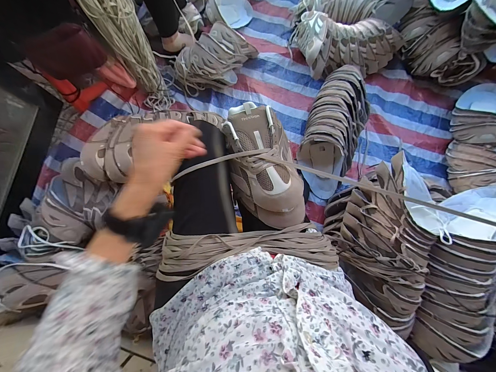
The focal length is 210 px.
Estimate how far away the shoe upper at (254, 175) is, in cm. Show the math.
Edge pixels: (238, 106), (283, 229)
Real size: about 26.7 cm
Size in the image = sqrt((283 - 238)^2 + (229 - 106)^2) = 131 px
Distance = focal length * real size / size in the image = 210 * 26.7 / 131 = 42.8 cm
